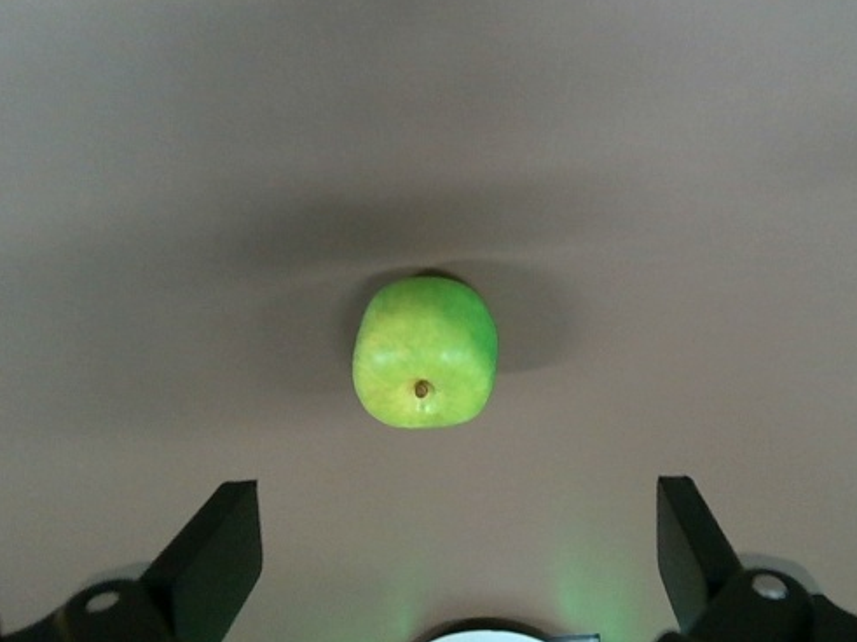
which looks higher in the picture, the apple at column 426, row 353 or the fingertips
The apple at column 426, row 353

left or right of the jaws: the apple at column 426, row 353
Left

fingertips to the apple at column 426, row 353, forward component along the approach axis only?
About 6.9 inches

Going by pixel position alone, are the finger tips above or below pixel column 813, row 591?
Above

